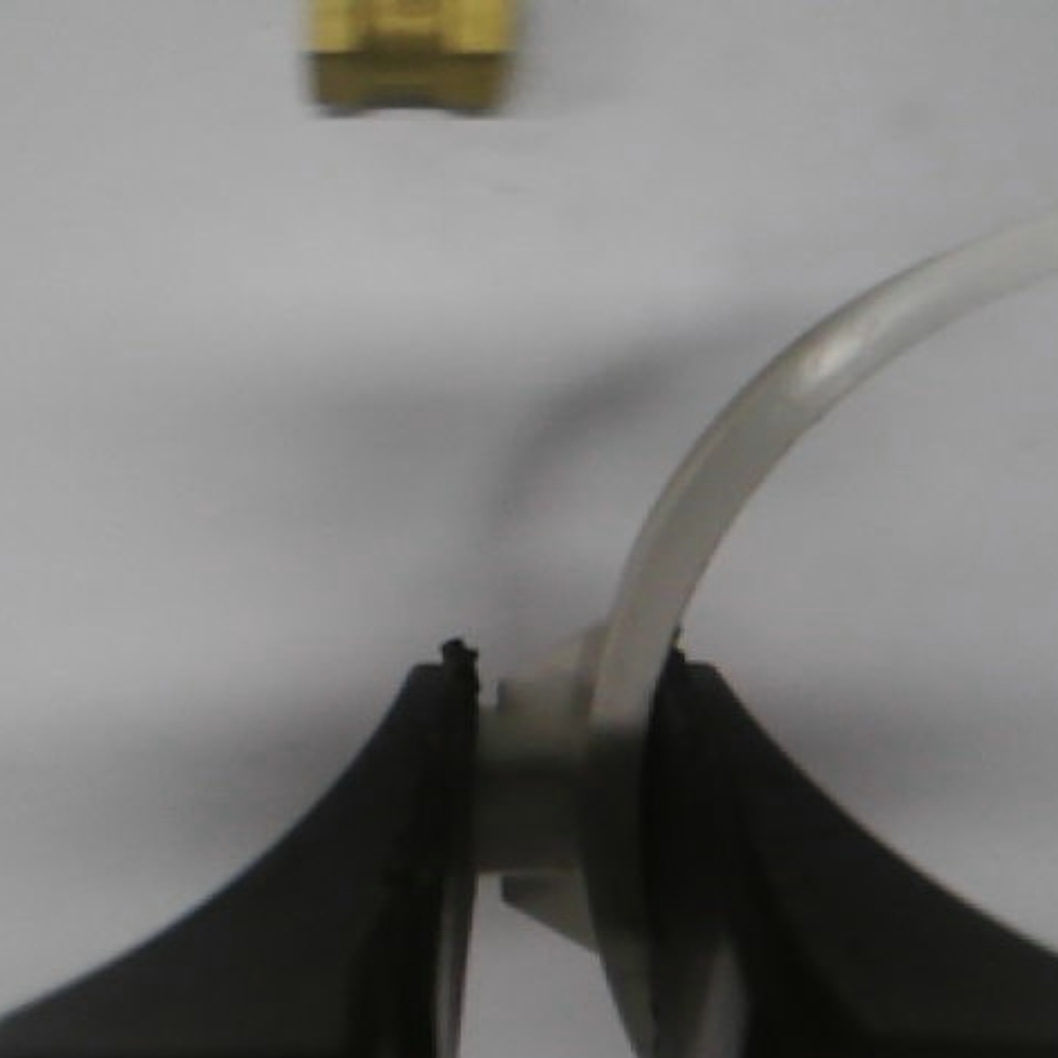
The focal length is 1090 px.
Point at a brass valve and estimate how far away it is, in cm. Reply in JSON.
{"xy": [441, 54], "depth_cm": 18.6}
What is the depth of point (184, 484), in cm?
19.8
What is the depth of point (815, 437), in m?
0.21
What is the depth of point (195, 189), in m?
0.20
